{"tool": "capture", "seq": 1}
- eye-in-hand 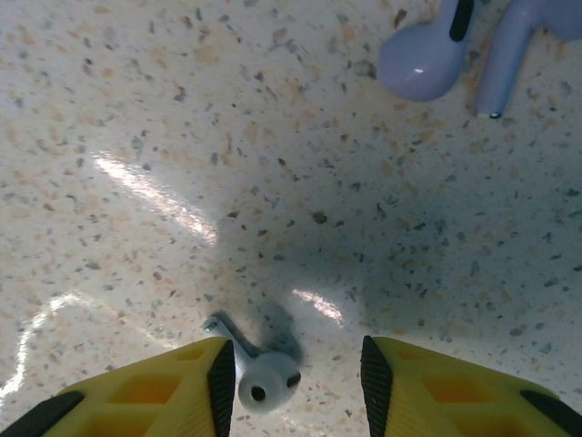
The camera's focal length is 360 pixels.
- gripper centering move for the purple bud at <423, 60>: 0.9 inches to the right, 2.8 inches up.
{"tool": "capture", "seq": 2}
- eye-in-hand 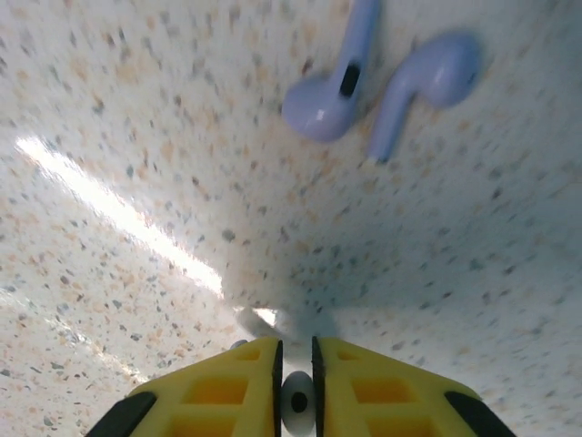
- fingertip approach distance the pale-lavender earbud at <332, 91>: 0.4 inches.
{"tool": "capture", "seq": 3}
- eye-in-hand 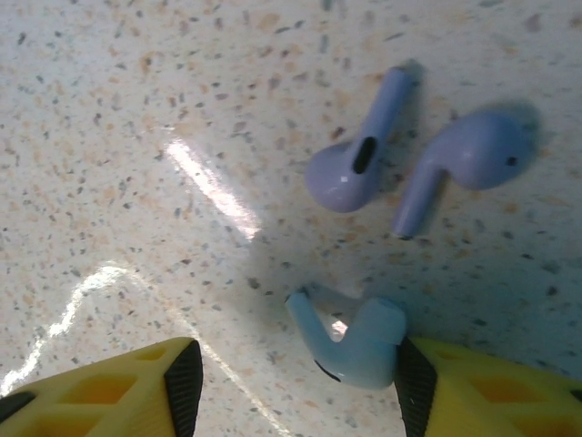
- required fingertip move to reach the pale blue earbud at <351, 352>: 0.5 inches to the right, 0.2 inches up, 0.1 inches back.
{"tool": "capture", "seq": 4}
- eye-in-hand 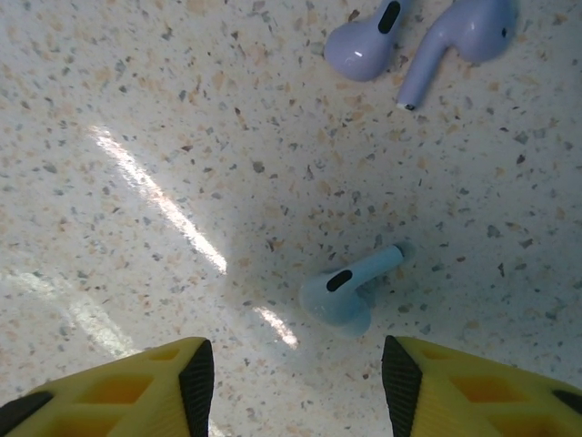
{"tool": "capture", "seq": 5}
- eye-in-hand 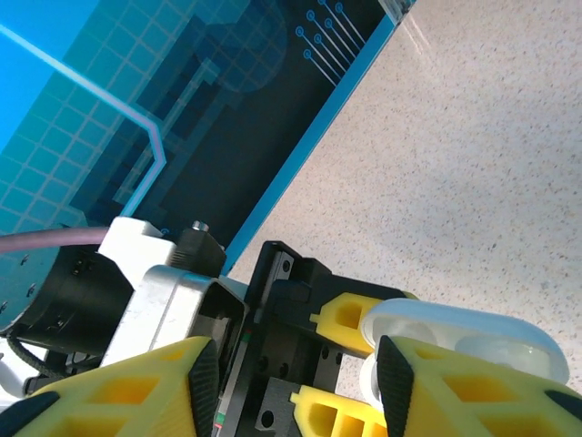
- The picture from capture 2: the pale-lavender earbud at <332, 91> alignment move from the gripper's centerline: 0.3 inches to the right, 2.5 inches up.
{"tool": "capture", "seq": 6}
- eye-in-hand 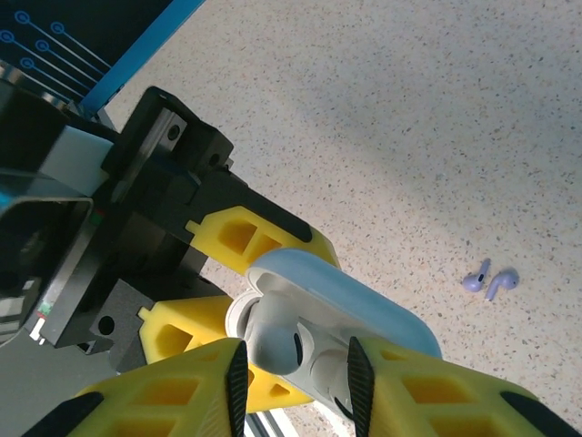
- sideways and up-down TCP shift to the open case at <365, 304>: 0.7 inches to the right, 0.5 inches up.
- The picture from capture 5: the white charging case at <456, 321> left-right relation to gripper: Right.
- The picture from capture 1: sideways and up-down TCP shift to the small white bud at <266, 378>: 0.3 inches to the left, 0.4 inches down.
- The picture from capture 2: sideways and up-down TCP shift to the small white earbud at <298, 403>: 0.0 inches to the right, 0.2 inches down.
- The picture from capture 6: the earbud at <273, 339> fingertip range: 0.3 inches.
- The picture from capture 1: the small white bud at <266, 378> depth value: 3.9 inches.
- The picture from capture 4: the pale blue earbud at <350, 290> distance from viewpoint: 4.2 inches.
